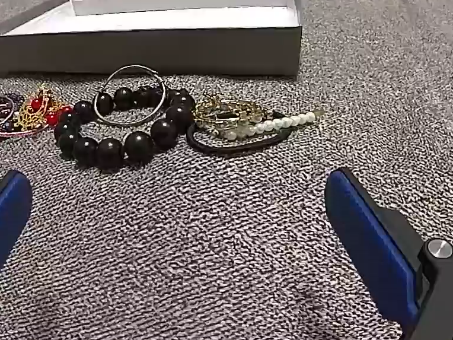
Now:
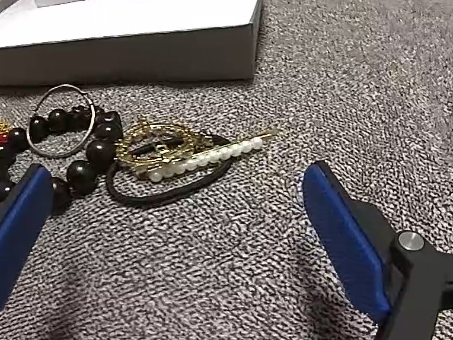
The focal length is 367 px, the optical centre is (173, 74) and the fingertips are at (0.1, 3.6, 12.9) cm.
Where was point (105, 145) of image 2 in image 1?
[184, 110]
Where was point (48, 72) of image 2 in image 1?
[102, 64]
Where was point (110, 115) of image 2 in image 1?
[180, 91]
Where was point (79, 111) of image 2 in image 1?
[146, 90]
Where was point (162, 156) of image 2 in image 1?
[236, 120]
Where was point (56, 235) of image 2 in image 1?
[135, 185]
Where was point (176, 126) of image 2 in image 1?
[241, 101]
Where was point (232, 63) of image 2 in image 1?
[281, 62]
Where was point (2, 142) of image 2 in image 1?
[66, 113]
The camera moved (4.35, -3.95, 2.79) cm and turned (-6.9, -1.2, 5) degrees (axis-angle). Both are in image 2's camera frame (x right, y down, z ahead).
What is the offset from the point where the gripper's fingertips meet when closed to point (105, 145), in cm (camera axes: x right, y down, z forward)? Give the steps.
In image 1: (184, 110)
Lens distortion: small
Corrected for the turn = (184, 110) rotated by (6.9, 1.2, -5) degrees = (193, 64)
Parallax in x = 193 - 105 = 88 px
Pixels from centre = 193 - 173 = 20 px
Depth = (focal length · move right - pixels from centre · move ahead) / parallax = (367 · 4.35 - 20 · 2.79) / 88 = (1596.45 - 55.8) / 88 = 1540.65 / 88 = 17.5 cm
Right of the camera ≈ -3.4 cm
Down from the camera ≈ 3.5 cm
Offset = (right, down, depth) - fingertips = (-3.4, 3.5, 17.5) - (0.1, 3.6, 12.9) = (-3.5, -0.1, 4.6) cm
Between the fingers? no
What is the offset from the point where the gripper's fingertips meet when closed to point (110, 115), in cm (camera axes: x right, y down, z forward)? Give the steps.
In image 1: (180, 91)
Lens distortion: small
Corrected for the turn = (180, 91) rotated by (6.9, 1.2, -5) degrees = (187, 46)
Parallax in x = 187 - 110 = 77 px
Pixels from centre = 187 - 173 = 14 px
Depth = (focal length · move right - pixels from centre · move ahead) / parallax = (367 · 4.35 - 14 · 2.79) / 77 = (1596.45 - 39.06) / 77 = 1557.39 / 77 = 20.2 cm
Right of the camera = (x - centre x) · depth / focal length = (110 - 173) · 20.2 / 367 = -3.5 cm
Down from the camera = (y - centre y) · depth / focal length = (115 - 74) · 20.2 / 367 = 2.3 cm
Offset = (right, down, depth) - fingertips = (-3.5, 2.3, 20.2) - (0.1, 3.6, 12.9) = (-3.6, -1.3, 7.3) cm
Between the fingers? no
